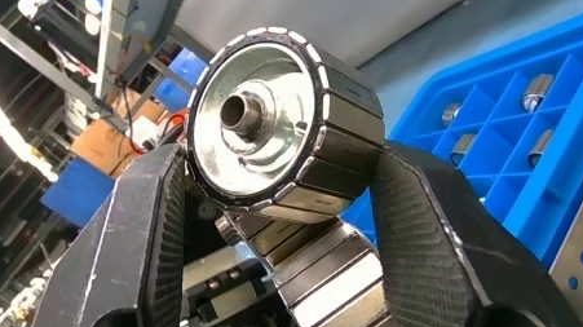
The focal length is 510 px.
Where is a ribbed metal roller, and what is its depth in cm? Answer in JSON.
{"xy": [286, 129], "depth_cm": 9.8}
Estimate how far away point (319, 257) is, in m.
0.112
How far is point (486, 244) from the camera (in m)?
0.067
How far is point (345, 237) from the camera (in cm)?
11.2
